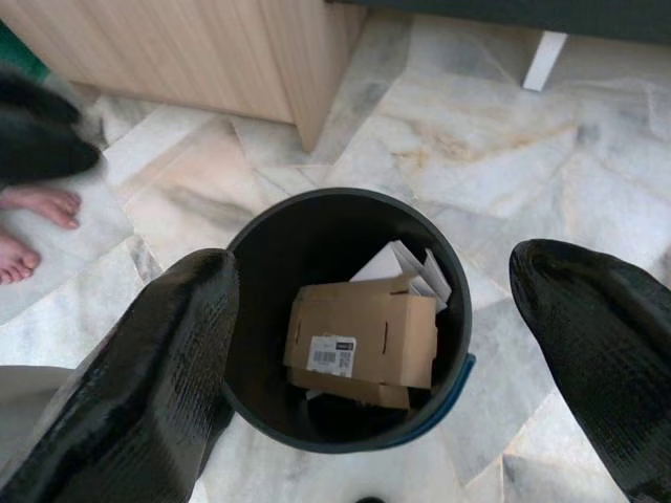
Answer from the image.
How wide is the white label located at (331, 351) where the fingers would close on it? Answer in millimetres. 50 mm
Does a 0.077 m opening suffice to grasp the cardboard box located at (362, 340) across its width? No
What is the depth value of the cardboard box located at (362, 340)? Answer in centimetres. 53.3 cm
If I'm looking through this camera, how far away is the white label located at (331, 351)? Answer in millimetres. 576 mm
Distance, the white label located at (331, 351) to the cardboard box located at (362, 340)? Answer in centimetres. 6.3 cm
